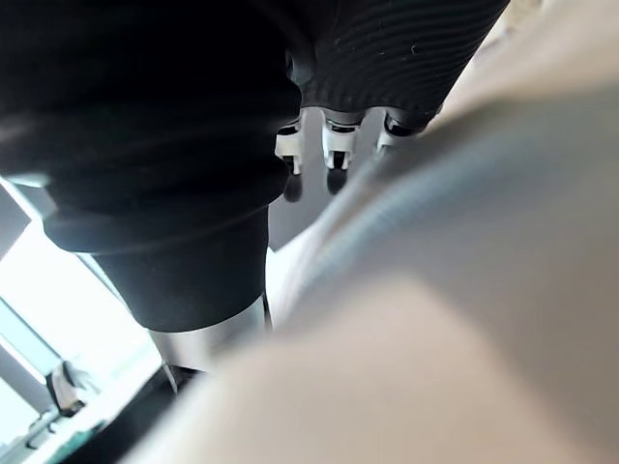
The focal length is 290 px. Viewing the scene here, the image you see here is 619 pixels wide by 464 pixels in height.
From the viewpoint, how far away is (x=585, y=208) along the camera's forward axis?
0.068 m

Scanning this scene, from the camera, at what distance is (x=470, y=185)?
93 millimetres

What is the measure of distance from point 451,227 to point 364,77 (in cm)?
4.6

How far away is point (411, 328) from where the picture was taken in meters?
0.069

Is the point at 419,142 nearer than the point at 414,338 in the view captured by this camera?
No

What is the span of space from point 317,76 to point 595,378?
0.096 m

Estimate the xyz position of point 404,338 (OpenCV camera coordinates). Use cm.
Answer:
(2.4, 2.3, 6.8)

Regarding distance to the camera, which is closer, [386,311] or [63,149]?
[63,149]

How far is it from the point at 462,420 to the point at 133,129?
73mm

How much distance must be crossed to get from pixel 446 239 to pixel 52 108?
8.5 centimetres

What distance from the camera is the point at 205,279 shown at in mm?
63

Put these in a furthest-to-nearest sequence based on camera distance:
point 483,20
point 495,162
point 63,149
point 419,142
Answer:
point 419,142 → point 495,162 → point 483,20 → point 63,149

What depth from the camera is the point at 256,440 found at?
0.063 meters

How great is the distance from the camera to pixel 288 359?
76 mm

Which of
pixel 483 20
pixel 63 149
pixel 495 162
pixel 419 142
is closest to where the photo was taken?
pixel 63 149

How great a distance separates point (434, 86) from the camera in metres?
0.074

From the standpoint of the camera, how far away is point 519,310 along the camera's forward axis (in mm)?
60

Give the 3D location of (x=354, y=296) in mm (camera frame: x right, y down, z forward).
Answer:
(15, 15, 82)

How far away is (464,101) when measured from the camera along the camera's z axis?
0.135 metres

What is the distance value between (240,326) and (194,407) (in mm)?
25

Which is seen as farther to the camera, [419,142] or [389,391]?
[419,142]

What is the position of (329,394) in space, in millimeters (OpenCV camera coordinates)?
(6, 34, 64)
